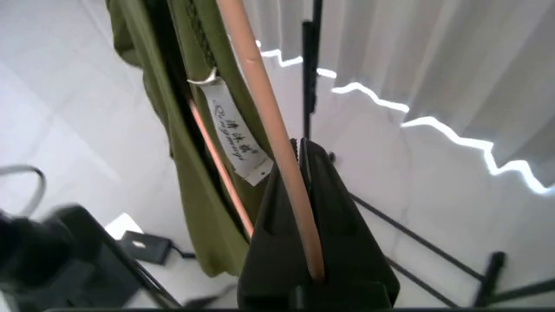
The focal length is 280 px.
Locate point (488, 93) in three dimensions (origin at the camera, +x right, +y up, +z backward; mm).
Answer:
(828, 245, -1073)

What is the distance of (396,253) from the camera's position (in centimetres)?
104.2

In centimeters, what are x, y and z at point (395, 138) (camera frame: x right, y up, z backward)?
(57.6, 8.7, -134.2)

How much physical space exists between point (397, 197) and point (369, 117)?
1.467 ft

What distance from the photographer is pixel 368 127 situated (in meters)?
1.392

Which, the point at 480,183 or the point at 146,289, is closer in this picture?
the point at 146,289

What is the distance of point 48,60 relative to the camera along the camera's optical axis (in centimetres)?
183.1

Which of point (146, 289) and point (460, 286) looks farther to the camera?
point (460, 286)

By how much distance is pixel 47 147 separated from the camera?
1440 millimetres

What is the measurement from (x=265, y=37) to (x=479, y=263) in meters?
1.520

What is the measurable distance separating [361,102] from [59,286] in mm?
1415

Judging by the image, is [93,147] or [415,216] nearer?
[415,216]

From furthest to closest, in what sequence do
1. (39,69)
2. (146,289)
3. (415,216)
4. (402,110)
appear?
(39,69) → (402,110) → (415,216) → (146,289)

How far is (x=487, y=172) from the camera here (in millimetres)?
1195

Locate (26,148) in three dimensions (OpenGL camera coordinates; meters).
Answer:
(-1.286, 0.040, -1.449)

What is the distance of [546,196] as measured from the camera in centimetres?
111.6

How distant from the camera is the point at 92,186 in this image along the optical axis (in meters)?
1.284

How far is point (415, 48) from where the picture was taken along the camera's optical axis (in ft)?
3.807

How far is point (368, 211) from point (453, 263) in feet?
1.116

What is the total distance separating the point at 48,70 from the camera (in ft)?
5.829

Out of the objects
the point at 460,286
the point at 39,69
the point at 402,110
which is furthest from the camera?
the point at 39,69

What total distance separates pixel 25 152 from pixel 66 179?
0.350m

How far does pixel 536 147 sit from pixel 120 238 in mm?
1675
